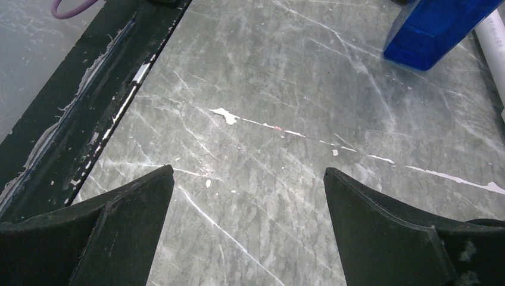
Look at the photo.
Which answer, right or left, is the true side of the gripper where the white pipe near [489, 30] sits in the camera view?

Right

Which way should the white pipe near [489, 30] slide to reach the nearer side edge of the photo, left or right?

Right

